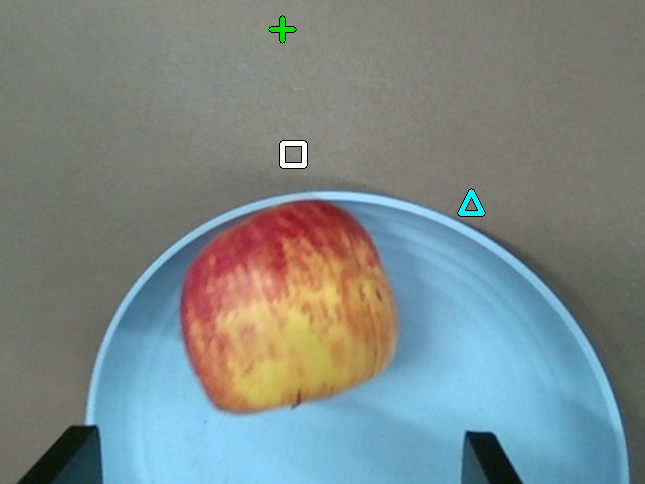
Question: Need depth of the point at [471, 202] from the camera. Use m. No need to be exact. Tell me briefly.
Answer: The distance between the lens and the point at [471, 202] is 0.23 m.

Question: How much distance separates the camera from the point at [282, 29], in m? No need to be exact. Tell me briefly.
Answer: Measured from the camera, the point at [282, 29] is 0.24 m away.

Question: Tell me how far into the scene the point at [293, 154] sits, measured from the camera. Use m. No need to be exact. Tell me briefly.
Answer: The point at [293, 154] has a depth from the camera of 0.24 m.

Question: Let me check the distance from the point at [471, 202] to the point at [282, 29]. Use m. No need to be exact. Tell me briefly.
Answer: As the crow flies, the point at [471, 202] to the point at [282, 29] is 0.10 m.

